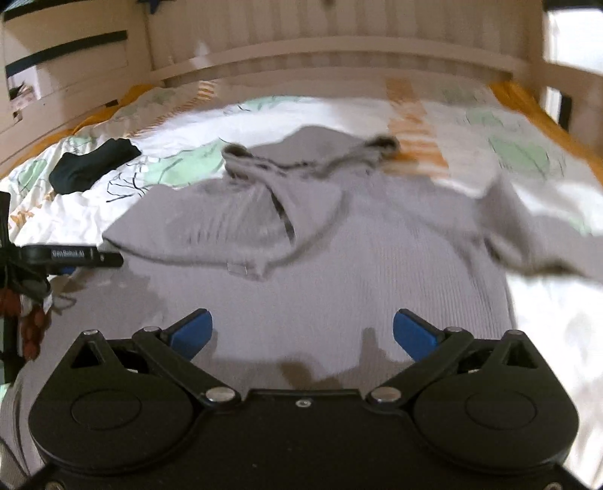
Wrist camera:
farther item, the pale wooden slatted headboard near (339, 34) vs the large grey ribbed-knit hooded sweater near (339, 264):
the pale wooden slatted headboard
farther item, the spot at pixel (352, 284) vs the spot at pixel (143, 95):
the spot at pixel (143, 95)
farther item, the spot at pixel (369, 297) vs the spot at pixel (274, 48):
the spot at pixel (274, 48)
